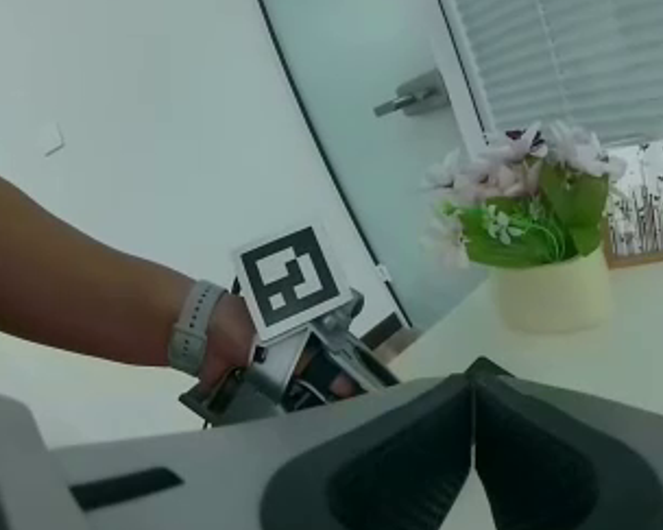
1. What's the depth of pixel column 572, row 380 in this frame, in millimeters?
225 millimeters.
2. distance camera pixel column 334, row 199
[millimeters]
1468 millimeters.
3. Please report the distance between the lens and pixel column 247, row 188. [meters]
1.382 meters.
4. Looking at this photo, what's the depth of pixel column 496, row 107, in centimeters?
44.4 centimeters.
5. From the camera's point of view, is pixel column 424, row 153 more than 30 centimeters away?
Yes.
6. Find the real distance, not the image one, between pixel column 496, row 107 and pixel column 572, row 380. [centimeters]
42.8 centimeters.
